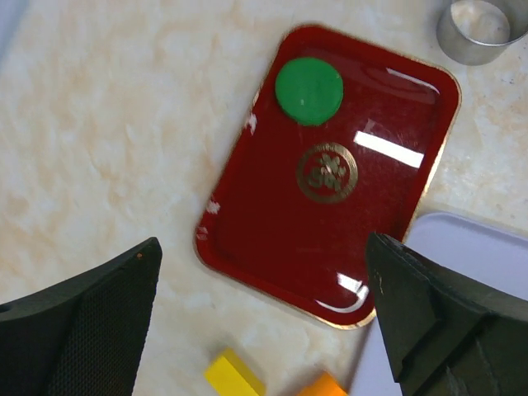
**Question:** As pictured, is the red tray at pixel 283,231 to the left or the right of the gripper fingers?
**Answer:** Right.

**Question:** To get to the yellow block at pixel 229,375, does the red tray at pixel 283,231 need to travel up or down in the frame?
**Answer:** Down.

**Question:** To avoid a collision with the yellow block at pixel 229,375, should the gripper sidestep left or right?
**Answer:** Right.

